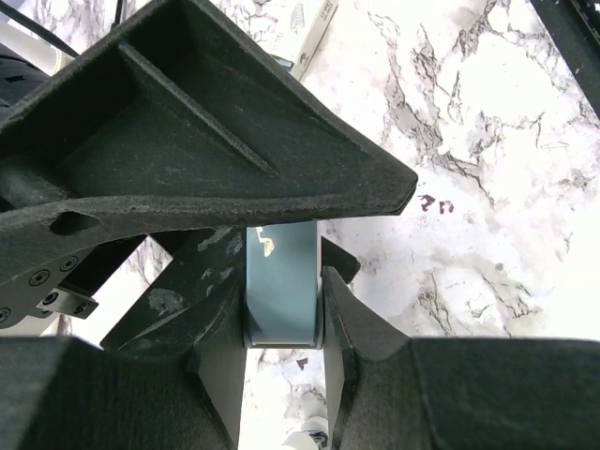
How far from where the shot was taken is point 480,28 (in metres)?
0.218

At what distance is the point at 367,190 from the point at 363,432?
0.053m

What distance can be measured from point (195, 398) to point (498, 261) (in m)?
0.186

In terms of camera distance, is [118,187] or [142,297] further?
[142,297]

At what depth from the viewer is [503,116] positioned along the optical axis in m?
0.207

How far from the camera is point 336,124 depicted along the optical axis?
0.312ft

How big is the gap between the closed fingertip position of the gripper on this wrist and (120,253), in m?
0.080

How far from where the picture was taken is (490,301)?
0.201 metres

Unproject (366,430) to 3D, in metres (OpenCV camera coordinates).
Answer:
(0.010, 0.032, 0.059)

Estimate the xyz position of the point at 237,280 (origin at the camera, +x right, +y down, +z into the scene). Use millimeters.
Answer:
(-22, 17, 125)

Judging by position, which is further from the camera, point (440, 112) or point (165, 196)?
point (440, 112)

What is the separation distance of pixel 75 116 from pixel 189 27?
1.48 inches

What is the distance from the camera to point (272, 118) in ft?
0.317

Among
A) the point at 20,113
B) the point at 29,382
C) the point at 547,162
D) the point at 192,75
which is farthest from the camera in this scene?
the point at 547,162

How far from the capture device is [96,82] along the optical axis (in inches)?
3.44

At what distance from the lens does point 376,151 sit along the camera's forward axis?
0.094 m

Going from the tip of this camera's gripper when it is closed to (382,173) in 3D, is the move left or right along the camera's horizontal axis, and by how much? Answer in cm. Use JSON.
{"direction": "right", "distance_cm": 2.6}

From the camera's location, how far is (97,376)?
0.040m

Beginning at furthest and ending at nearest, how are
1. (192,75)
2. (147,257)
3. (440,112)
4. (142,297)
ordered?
1. (147,257)
2. (440,112)
3. (142,297)
4. (192,75)

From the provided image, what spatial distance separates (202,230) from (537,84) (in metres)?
0.197

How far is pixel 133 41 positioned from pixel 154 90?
1.2cm

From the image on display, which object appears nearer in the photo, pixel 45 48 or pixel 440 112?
pixel 440 112

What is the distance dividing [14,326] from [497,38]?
274mm

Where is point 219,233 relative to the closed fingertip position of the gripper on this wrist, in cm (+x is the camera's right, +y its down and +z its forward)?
(-3.4, -1.7, 3.1)

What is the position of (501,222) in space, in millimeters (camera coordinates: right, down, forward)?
(110, -4, 202)

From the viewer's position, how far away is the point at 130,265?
1.170 feet

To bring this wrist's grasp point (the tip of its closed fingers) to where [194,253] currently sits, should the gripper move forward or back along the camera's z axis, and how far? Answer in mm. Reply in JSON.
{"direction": "forward", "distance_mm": 29}
